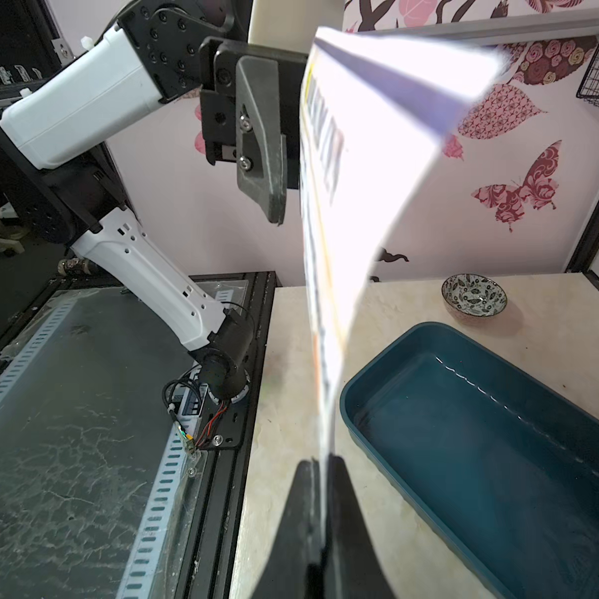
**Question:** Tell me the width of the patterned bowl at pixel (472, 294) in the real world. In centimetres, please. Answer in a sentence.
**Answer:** The estimated width of the patterned bowl at pixel (472, 294) is 7.9 cm.

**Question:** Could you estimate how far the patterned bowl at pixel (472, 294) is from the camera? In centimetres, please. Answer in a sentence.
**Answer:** The patterned bowl at pixel (472, 294) appears at a camera distance of 68.4 cm.

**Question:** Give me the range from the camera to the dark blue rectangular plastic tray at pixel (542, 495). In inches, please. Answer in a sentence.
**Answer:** From the viewpoint of this photo, the dark blue rectangular plastic tray at pixel (542, 495) is 17.3 in away.

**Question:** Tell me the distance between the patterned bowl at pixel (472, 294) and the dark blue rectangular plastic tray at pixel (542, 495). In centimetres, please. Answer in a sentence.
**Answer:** From the patterned bowl at pixel (472, 294) to the dark blue rectangular plastic tray at pixel (542, 495) it is 34.6 cm.

